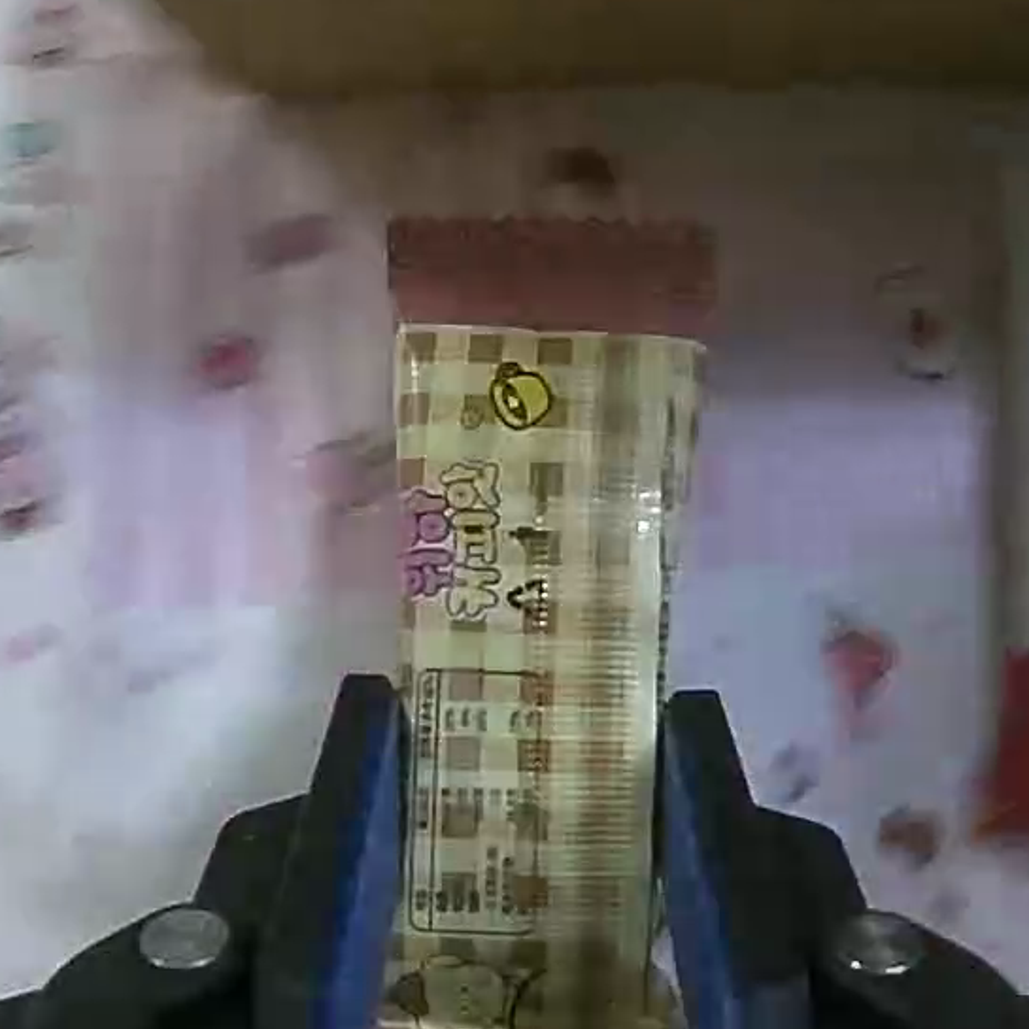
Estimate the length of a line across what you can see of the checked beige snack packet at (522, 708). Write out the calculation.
True size ~ 2.5 cm
Opposite edges: (404, 705), (659, 712)
Apparent size = sqrt((659 - 404)**2 + (712 - 705)**2) = 255 px
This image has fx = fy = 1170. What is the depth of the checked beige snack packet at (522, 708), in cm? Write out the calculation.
Depth = focal length * true size / apparent size = 1170 * 2.5 / 255 = 11.5 cm
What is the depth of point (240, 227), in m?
0.16
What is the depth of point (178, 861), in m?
0.14
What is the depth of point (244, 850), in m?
0.09
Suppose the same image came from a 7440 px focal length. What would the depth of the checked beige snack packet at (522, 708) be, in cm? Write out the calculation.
Depth = focal length * true size / apparent size = 7440 * 2.5 / 255 = 72.9 cm
